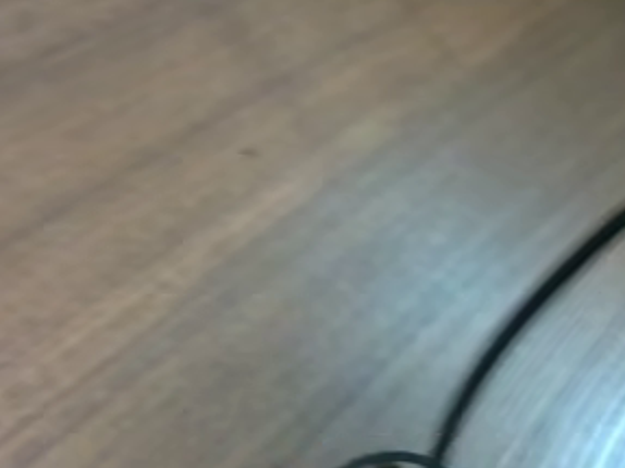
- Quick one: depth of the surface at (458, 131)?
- Roughly 385 millimetres
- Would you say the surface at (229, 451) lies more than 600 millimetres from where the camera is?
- No
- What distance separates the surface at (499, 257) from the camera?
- Roughly 358 millimetres
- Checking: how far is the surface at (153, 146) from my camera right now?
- Roughly 326 millimetres
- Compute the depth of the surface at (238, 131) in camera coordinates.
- Roughly 342 millimetres
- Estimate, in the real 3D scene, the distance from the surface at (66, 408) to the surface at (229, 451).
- Roughly 60 millimetres
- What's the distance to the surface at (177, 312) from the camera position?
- Roughly 299 millimetres
